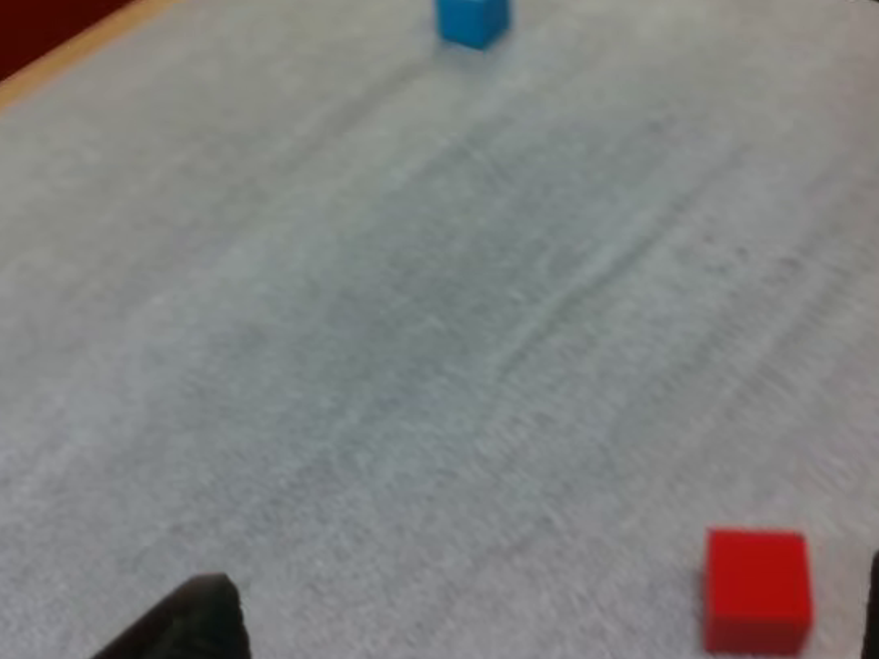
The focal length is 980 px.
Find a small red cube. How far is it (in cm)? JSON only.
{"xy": [758, 570], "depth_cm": 39.8}
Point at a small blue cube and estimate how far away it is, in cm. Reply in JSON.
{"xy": [474, 15], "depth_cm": 69.1}
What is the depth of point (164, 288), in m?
0.584
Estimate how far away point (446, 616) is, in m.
0.439
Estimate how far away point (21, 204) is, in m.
0.645
